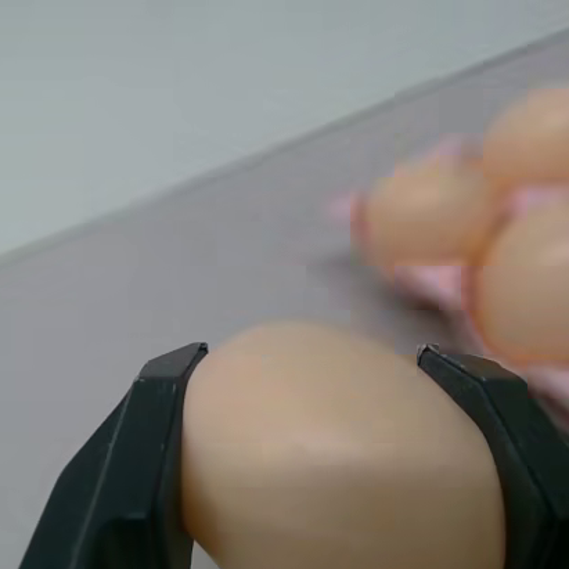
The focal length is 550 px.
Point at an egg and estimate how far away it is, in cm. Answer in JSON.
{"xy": [342, 494], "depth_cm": 6.4}
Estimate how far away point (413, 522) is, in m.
0.064
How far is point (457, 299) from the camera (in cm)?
13.8
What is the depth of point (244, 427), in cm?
6.9
